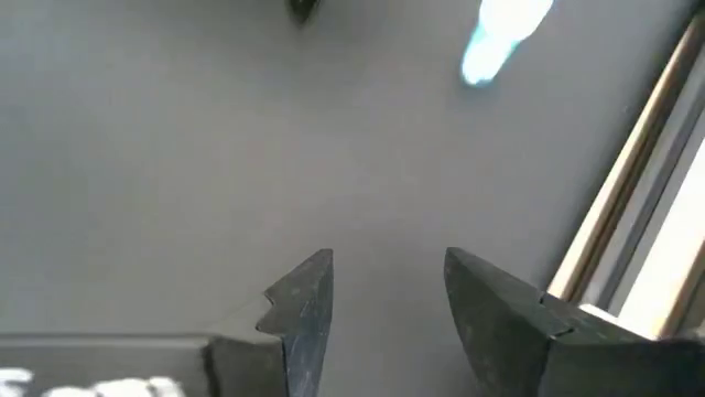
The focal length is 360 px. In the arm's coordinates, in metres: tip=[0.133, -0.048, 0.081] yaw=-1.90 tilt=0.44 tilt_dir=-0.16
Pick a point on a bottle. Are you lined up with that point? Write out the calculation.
Bottle: pixel (510, 18)
Where the gripper would land: (385, 245)
Error right in the picture ≈ 0.055 m
Error up in the picture ≈ 0.102 m
Picture right, in the arm's axes = (cos(yaw), sin(yaw)) = (cos(-1.90), sin(-1.90)) = (-0.323, -0.946)
Picture up, in the arm's axes = (-sin(yaw), cos(yaw)) = (0.946, -0.323)
Move = error right · picture right + error up · picture up = 0.055 · (-0.323, -0.946) + 0.102 · (0.946, -0.323) = (0.079, -0.085) m
Goal = tip + move = (0.133, -0.048) + (0.079, -0.085) = (0.212, -0.133) m
Distance to move = √(0.079² + (-0.085)²) = 0.116 m
Lined up (within 0.02 m)? 0.116 ≥ 0.02, so no
